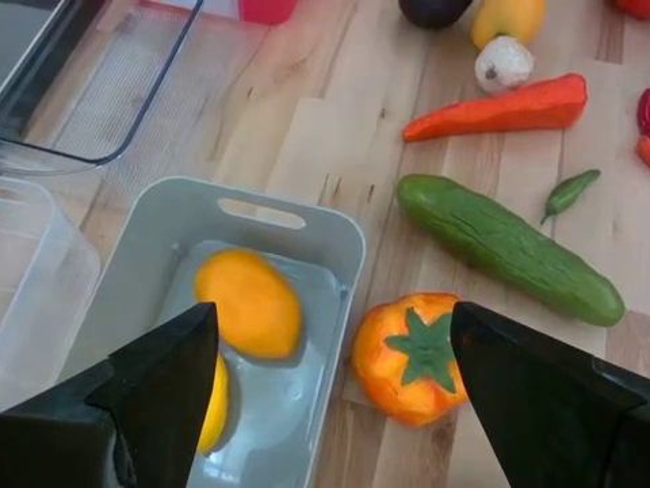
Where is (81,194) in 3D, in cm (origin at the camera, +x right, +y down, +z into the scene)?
(-19.8, -4.0, 34.3)

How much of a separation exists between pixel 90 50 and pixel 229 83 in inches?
5.62

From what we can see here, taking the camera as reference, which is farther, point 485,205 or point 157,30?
point 157,30

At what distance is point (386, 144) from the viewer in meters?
0.367

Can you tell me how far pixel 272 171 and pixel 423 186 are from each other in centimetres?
12.1

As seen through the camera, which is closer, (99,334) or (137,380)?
(137,380)

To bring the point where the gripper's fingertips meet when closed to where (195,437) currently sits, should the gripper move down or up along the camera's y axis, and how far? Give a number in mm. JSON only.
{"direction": "down", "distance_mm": 20}

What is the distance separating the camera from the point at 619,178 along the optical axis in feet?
1.177

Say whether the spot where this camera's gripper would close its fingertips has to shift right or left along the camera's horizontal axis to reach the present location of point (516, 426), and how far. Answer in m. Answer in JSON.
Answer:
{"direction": "right", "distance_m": 0.033}

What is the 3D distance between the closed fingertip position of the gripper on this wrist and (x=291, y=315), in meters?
0.159

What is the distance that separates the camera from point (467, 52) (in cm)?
40.6

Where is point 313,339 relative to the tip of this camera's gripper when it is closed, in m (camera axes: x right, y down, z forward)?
(-0.011, 0.045, 0.192)

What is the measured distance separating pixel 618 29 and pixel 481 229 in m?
0.275

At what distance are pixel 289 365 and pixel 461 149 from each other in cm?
22.0

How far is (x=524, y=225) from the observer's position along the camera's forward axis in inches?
11.96

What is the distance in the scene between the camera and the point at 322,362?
296 mm

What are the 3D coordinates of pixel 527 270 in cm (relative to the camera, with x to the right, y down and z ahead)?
(13.2, 1.7, 29.5)

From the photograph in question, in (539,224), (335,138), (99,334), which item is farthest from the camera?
(335,138)

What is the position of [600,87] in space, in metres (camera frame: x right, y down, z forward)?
(0.236, -0.134, 0.393)

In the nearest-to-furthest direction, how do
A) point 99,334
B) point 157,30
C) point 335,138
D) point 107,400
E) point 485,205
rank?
point 107,400 → point 99,334 → point 485,205 → point 335,138 → point 157,30

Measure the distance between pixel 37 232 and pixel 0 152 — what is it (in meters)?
0.101

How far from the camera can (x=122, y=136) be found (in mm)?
364

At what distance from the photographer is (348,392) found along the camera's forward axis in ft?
0.956

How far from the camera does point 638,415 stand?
59mm

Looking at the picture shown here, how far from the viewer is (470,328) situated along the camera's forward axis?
98mm

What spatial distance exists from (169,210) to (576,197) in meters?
0.296

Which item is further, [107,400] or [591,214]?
[591,214]
